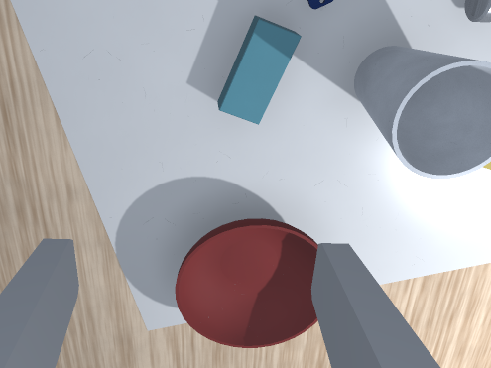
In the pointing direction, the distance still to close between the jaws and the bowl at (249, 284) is 27 cm.
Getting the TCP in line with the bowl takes 5 cm to the right and 26 cm down.
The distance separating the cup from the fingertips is 31 cm.
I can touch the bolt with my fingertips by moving 21 cm to the right, 3 cm up and 25 cm forward.
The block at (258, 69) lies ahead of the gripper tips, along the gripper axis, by 25 cm.
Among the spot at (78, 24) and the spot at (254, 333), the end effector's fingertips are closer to the spot at (78, 24).
